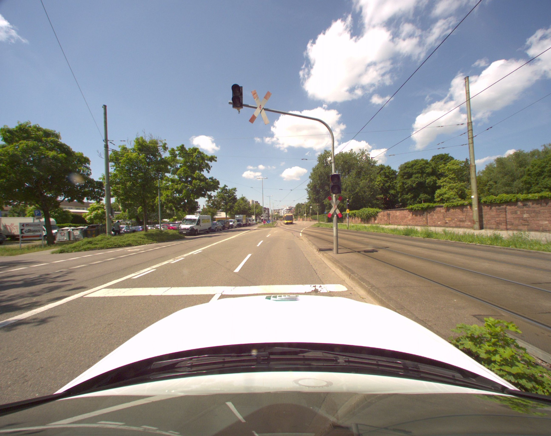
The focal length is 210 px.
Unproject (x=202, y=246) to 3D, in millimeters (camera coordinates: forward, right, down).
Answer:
(12625, -4716, 1776)

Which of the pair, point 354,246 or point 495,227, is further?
point 495,227

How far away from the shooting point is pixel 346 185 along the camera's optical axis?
4410cm

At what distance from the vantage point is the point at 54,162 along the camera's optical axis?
611 inches

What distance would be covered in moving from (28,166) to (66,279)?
644 inches

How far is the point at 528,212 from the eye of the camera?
469 inches

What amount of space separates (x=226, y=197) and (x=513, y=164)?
74881 mm

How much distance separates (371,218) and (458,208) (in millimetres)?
15886

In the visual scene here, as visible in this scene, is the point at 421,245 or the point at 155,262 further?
the point at 421,245

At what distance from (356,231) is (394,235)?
511 centimetres

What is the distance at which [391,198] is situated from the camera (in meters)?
70.5

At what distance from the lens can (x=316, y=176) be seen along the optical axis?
49.3 metres

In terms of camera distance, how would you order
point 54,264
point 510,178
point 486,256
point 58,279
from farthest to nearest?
point 510,178
point 54,264
point 486,256
point 58,279

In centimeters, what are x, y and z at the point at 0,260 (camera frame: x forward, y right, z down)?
(1074, -1453, 227)

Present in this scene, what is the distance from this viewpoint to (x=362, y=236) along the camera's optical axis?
14.7 meters

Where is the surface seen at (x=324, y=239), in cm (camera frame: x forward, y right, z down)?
(1305, 286, 144)

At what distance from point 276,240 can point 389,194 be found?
224 feet

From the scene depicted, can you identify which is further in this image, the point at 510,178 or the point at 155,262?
the point at 510,178

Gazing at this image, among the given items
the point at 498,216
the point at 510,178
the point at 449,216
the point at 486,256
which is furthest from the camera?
the point at 510,178

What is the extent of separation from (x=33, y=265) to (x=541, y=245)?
1902 centimetres

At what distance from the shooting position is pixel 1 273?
713 cm

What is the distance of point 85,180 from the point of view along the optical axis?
742 inches

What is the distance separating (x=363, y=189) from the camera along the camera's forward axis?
43.2 metres
